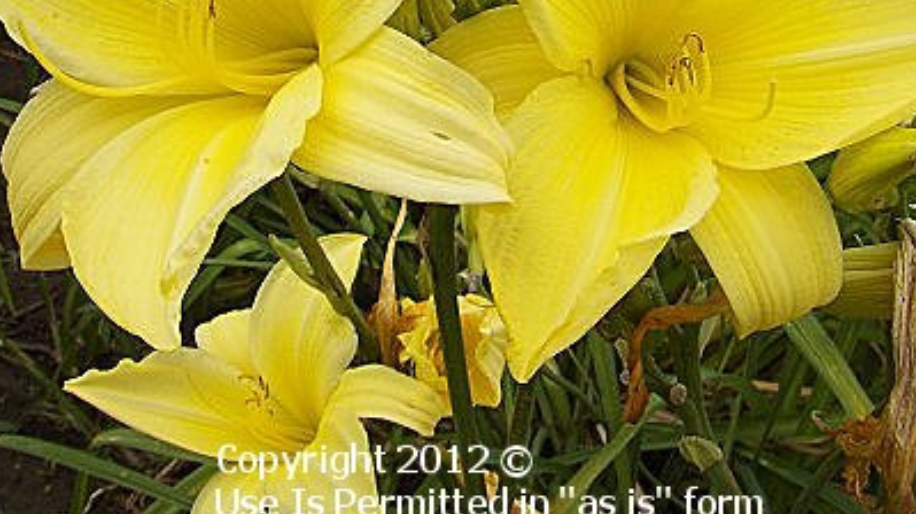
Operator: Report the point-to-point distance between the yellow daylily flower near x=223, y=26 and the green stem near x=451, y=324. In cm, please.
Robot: around 10.3 centimetres
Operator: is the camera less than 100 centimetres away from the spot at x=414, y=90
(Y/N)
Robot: Y
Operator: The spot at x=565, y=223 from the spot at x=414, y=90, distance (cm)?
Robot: around 4.7 centimetres
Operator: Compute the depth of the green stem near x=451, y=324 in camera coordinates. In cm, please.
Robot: around 60.3 centimetres
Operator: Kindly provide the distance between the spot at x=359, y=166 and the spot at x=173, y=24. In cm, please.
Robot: around 7.7 centimetres
